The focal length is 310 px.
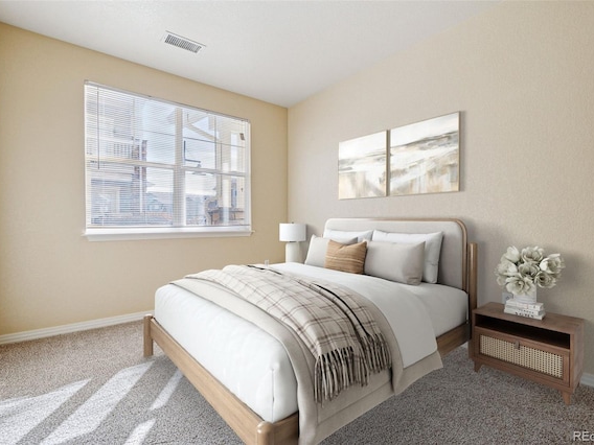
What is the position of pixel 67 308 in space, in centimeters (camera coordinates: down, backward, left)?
(84, -308, 224)

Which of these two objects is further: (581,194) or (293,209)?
(293,209)

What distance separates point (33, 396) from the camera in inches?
77.2

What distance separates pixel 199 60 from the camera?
3324 mm

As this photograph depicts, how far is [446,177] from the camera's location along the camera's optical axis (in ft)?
9.04

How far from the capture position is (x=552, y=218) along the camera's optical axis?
216cm

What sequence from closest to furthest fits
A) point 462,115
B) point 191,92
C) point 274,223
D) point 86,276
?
point 462,115
point 86,276
point 191,92
point 274,223

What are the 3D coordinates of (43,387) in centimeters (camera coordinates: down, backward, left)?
(108, -207, 166)

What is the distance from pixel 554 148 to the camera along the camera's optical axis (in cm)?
214

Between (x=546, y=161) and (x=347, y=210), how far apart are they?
6.51 ft

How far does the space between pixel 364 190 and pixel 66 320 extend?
3330mm

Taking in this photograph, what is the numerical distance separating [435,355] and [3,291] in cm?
359

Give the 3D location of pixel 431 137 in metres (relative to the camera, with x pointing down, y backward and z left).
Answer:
(-0.80, -2.85, -1.27)

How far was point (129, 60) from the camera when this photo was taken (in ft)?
11.1

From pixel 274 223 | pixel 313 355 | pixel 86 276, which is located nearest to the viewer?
pixel 313 355

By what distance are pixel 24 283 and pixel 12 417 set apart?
1552 mm

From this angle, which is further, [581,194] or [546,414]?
[581,194]

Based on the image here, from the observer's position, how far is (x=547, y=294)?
7.24ft

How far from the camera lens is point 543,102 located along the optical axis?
7.20 ft

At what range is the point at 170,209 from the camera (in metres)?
3.73

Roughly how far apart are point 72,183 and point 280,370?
3.01 meters

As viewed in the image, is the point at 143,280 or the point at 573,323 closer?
the point at 573,323

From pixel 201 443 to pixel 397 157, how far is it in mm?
2839
